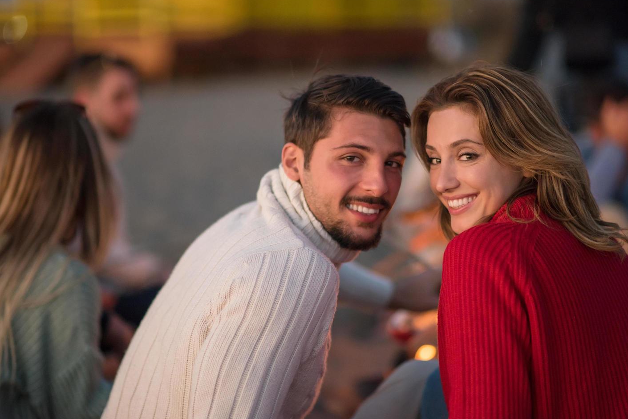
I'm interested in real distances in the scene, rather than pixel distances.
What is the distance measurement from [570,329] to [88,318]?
132cm

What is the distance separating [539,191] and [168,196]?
213 inches

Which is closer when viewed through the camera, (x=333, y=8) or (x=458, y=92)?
(x=458, y=92)

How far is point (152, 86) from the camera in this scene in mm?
11117

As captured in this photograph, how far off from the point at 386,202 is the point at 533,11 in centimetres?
286

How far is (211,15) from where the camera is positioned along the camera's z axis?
38.5 ft

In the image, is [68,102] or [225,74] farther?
[225,74]

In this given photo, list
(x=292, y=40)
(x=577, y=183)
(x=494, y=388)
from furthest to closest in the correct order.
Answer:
(x=292, y=40)
(x=577, y=183)
(x=494, y=388)

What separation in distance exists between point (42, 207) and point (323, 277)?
1048 millimetres

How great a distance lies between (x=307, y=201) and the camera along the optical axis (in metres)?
1.85

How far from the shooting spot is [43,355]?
201 cm

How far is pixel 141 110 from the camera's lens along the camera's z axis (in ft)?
31.7

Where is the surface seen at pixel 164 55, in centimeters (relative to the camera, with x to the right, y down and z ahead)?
(-237, -245, 1125)

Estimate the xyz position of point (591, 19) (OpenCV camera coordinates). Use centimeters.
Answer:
(157, -108, 402)

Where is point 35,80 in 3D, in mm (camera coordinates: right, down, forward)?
(-3963, -1833, 10074)

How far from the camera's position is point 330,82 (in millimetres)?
1893

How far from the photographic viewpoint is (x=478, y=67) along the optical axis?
1.77m

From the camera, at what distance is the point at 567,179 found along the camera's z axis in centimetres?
167

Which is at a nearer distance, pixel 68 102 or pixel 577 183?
pixel 577 183

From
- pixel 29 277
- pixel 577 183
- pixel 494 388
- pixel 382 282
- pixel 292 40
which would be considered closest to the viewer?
pixel 494 388

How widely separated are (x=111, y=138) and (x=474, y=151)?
9.90 feet

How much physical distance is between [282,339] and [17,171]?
1132 millimetres

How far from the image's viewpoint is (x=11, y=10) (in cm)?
1086
